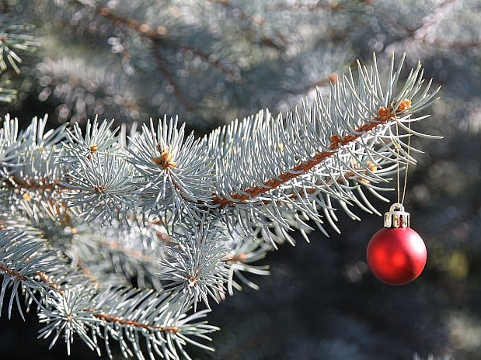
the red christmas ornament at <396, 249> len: 44 mm
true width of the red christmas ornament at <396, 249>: 32 mm
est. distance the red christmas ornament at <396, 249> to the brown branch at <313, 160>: 96 mm
